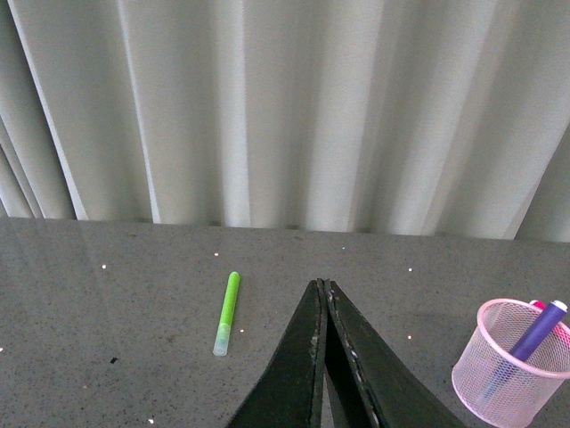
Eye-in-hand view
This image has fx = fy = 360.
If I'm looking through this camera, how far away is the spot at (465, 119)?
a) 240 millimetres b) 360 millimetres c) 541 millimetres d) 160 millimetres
c

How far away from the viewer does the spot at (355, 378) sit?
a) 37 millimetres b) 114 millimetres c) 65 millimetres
c

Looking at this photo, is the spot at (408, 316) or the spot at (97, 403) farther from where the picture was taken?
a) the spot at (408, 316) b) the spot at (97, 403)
a

